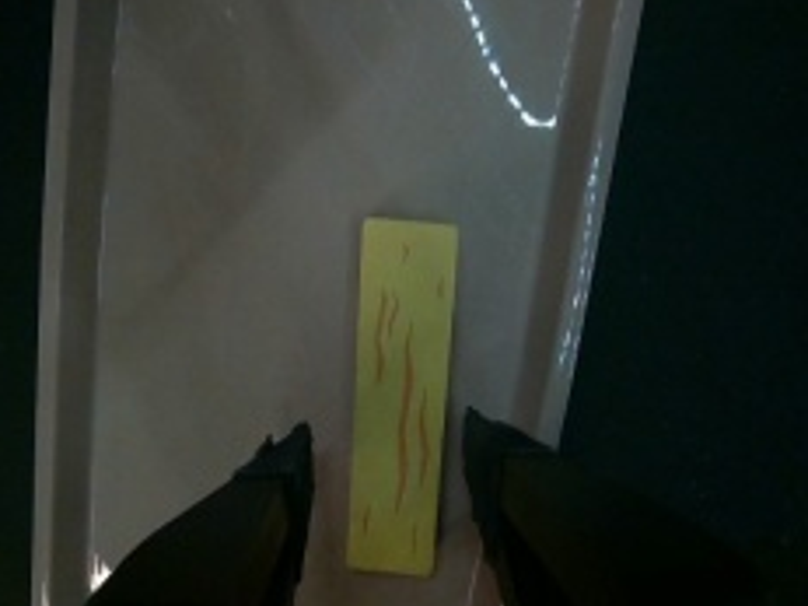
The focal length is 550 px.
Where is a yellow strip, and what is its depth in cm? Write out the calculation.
Position in the image: (404, 348)
Endpoints: (353, 394), (447, 399)
Size in pixels = sqrt((447 - 353)^2 + (399 - 394)^2) = 94 px
Real size: about 2.6 cm
Depth = focal length * real size / size in pixels = 550 * 2.6 / 94 = 15.2 cm
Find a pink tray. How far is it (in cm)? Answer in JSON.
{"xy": [159, 320], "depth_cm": 16.1}
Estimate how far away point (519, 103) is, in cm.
14.6
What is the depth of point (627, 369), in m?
0.153
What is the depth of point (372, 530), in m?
0.156
